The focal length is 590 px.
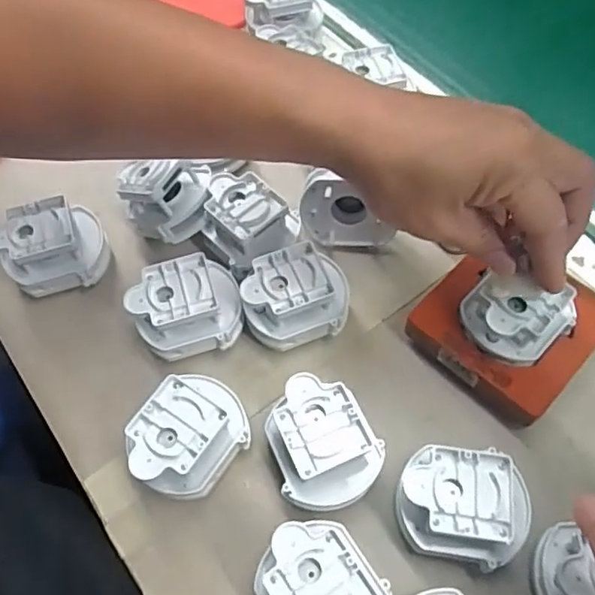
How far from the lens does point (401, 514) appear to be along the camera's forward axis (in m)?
0.328

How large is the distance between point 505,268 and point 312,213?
0.154m

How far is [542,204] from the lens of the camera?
27.5 centimetres

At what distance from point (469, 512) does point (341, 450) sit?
73 millimetres

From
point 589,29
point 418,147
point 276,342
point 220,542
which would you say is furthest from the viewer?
point 589,29

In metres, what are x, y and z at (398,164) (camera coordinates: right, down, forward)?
(0.047, -0.062, 0.272)

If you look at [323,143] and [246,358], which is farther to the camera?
[246,358]

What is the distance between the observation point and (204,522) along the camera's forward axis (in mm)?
356

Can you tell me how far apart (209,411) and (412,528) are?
13.0 cm

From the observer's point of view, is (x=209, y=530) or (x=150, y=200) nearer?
(x=209, y=530)

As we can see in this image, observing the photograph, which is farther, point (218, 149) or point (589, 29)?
point (589, 29)

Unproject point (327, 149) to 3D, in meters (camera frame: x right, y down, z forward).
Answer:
(0.015, -0.071, 0.285)

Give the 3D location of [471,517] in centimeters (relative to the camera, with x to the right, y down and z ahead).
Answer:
(9.0, 11.4, 30.4)

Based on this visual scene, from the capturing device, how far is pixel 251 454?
370 millimetres

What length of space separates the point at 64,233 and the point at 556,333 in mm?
328

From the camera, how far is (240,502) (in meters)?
0.361

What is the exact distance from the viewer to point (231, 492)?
0.363 m

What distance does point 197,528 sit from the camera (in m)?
0.354

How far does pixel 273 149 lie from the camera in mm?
301

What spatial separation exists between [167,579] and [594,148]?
0.888 meters

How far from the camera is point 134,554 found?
1.128 ft

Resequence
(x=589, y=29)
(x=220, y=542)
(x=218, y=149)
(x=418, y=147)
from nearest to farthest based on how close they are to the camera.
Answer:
(x=418, y=147), (x=218, y=149), (x=220, y=542), (x=589, y=29)

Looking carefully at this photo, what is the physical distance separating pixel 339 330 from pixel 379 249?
81 mm
